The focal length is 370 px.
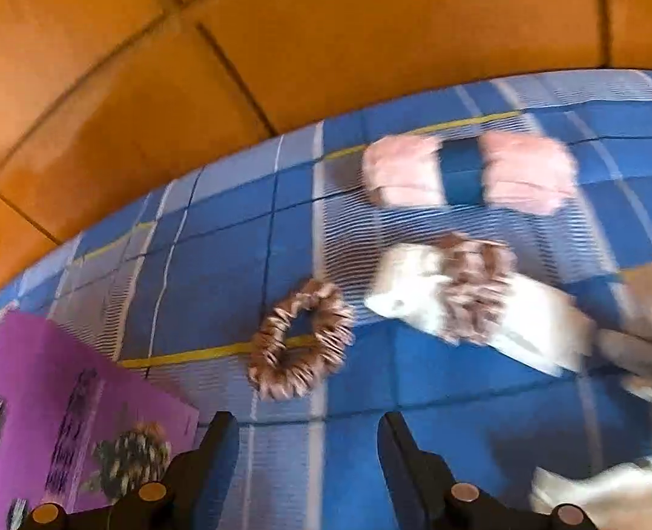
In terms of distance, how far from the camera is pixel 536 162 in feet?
0.56

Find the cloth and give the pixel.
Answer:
[437,443]

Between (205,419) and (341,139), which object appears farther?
(341,139)

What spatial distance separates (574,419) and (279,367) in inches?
5.92

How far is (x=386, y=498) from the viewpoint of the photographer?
0.14 meters

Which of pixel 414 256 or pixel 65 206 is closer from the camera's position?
pixel 414 256

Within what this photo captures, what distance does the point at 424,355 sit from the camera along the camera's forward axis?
0.566ft

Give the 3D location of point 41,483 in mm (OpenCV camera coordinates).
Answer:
(-114, 82, 96)

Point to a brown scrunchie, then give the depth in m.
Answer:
[301,340], 0.203 m

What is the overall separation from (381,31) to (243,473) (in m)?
0.34

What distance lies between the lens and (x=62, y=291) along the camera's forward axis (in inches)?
14.48

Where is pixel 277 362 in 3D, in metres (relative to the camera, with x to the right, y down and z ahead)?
(-0.026, 0.053, 0.196)

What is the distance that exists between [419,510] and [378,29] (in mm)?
336

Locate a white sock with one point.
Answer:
[539,321]

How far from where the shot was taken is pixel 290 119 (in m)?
0.35

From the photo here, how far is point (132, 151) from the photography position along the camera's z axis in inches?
14.35

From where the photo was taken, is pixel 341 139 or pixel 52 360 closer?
pixel 52 360

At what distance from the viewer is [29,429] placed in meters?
0.10

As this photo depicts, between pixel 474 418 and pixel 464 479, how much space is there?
28 millimetres

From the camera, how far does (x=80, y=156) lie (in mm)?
357
